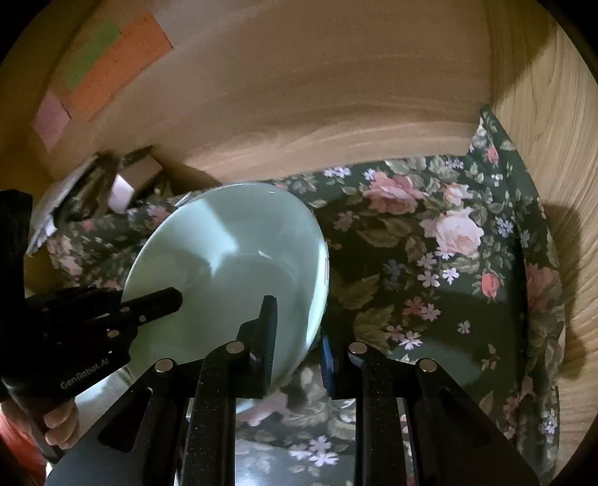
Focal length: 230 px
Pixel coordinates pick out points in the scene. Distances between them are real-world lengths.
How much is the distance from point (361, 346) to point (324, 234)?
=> Estimated: 136 mm.
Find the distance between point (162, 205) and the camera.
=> It's roughly 250 mm from the lens.
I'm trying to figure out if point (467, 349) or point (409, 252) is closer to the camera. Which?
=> That would be point (467, 349).
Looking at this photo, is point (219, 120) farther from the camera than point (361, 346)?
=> Yep.
